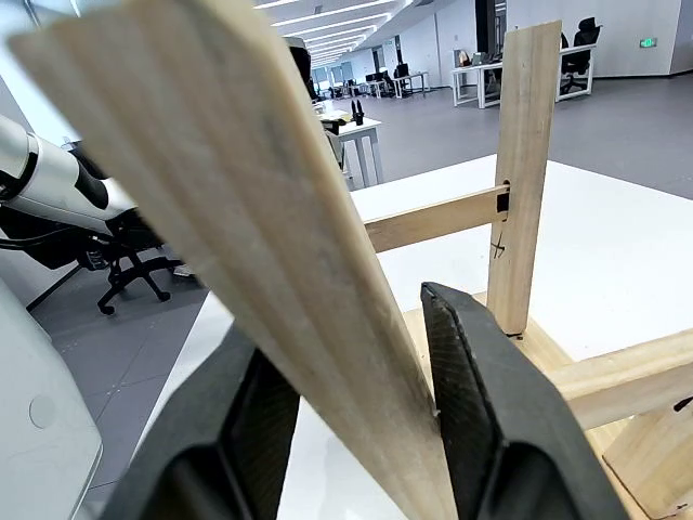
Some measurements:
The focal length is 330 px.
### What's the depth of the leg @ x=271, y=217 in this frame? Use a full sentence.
From the lens, the leg @ x=271, y=217 is about 0.053 meters away.

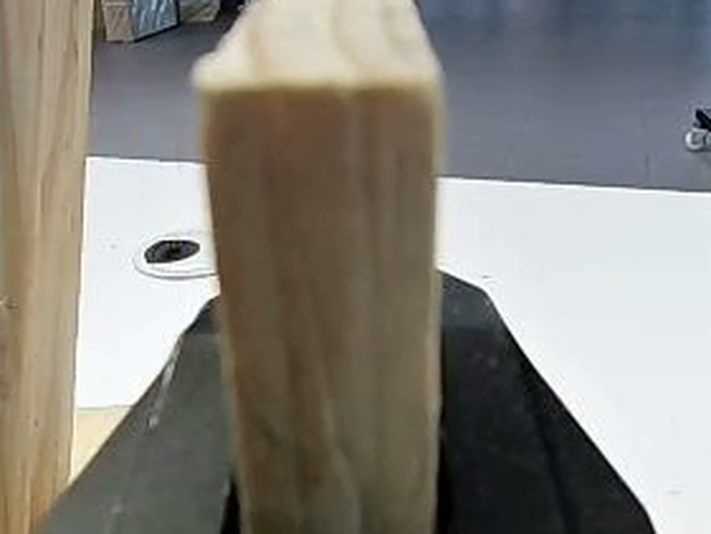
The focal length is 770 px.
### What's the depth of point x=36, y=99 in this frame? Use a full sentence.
From the lens, point x=36, y=99 is about 0.112 meters away.

